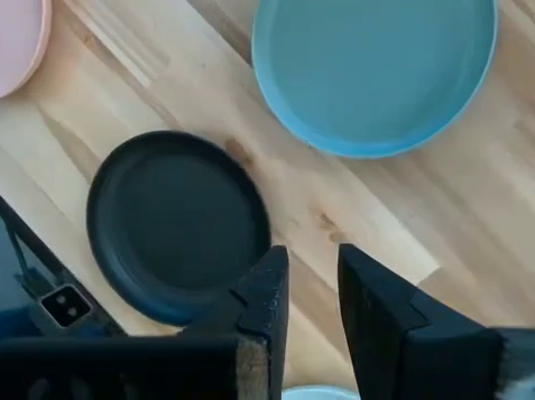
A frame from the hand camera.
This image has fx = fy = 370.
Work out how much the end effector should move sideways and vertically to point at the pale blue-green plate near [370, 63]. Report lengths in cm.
6.6 cm to the right / 5.6 cm up
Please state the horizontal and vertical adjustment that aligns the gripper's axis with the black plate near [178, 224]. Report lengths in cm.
11.4 cm to the left / 9.9 cm down
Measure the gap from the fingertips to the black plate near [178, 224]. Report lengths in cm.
About 28.7 cm
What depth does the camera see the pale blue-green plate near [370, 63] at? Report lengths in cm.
About 30.5 cm
